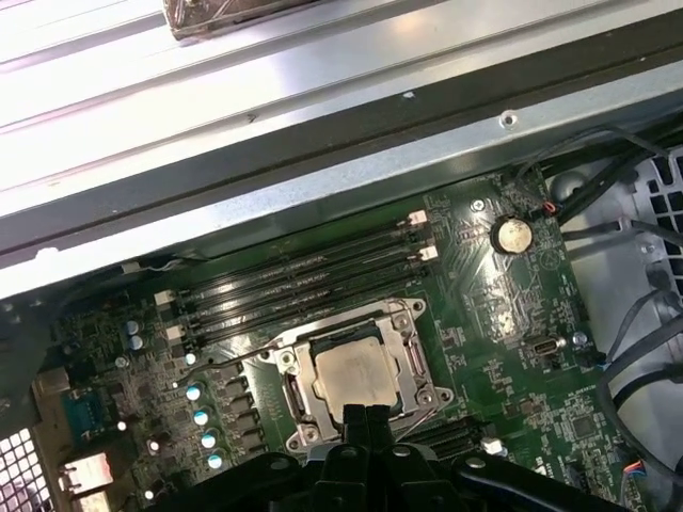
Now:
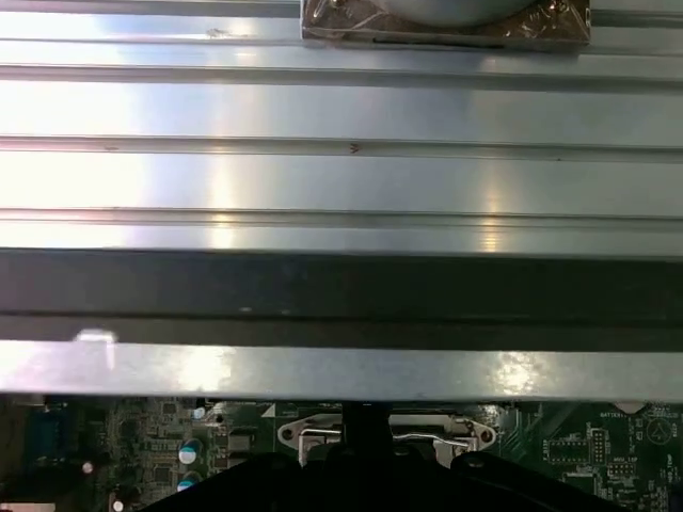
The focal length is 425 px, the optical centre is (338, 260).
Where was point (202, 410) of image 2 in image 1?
[192, 355]
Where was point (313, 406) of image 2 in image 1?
[278, 328]
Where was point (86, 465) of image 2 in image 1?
[120, 424]
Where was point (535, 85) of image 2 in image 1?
[380, 16]
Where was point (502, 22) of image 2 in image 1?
out of view
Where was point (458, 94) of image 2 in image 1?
[319, 44]
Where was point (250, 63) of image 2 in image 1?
[141, 75]
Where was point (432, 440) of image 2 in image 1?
[376, 322]
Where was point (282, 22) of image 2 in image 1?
[155, 32]
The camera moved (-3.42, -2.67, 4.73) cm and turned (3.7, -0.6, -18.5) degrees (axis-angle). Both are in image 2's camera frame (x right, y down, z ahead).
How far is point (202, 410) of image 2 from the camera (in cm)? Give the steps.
Match in image 1: (192, 355)
Lens distortion: small
Without the rotation = (192, 355) rotated by (-3.7, 0.6, 18.5) degrees = (168, 332)
Parallax in y = 332 − 410 = -78 px
Pixels from centre = 332 − 260 = 72 px
Depth = (focal length × move down − pixels from centre × move ahead) / parallax = (425 × (-2.67) − 72 × 4.73) / (-78) = (-1134.75 − 340.56) / (-78) = -1475.31 / (-78) = 18.9 cm
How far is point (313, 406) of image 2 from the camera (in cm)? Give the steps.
Match in image 1: (278, 328)
Lens distortion: small
Without the rotation = (278, 328) rotated by (-3.7, 0.6, 18.5) degrees = (259, 334)
Parallax in y = 334 − 406 = -72 px
Pixels from centre = 334 − 260 = 74 px
Depth = (focal length × move down − pixels from centre × move ahead) / parallax = (425 × (-2.67) − 74 × 4.73) / (-72) = (-1134.75 − 350.02) / (-72) = -1484.77 / (-72) = 20.6 cm
